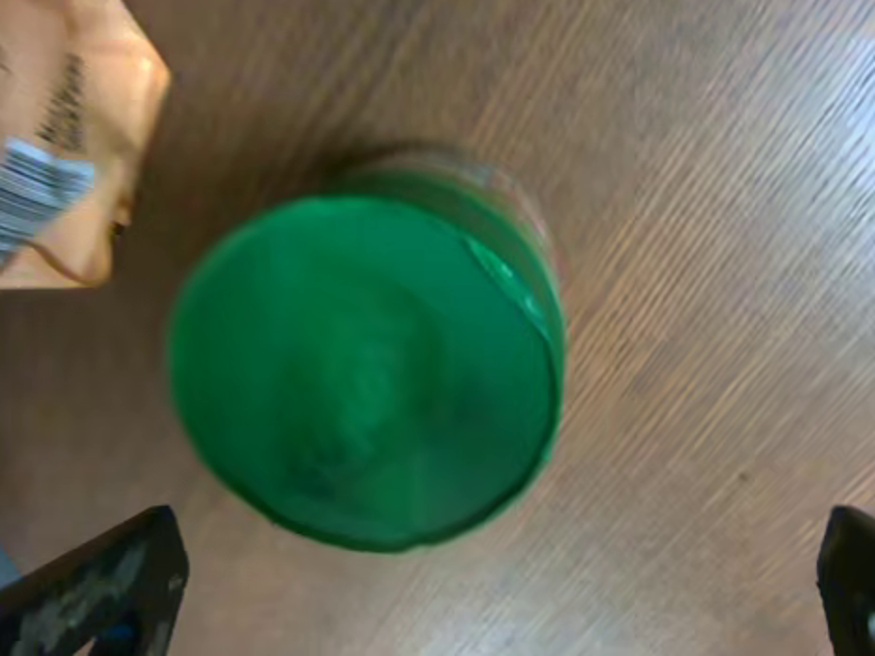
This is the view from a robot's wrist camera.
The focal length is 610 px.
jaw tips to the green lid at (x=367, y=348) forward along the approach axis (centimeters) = 1.6
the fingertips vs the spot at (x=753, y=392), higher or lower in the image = lower
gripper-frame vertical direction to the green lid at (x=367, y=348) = up
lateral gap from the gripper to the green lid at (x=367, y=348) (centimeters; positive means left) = +2.3
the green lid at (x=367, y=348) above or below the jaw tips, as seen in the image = above
